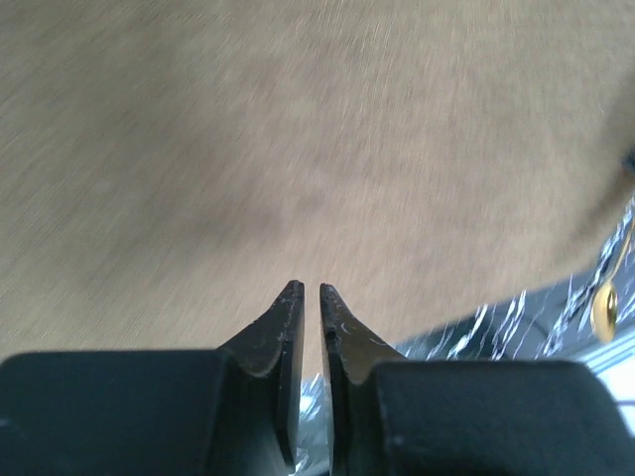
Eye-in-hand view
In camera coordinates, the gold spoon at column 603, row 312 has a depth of 39.9 cm.
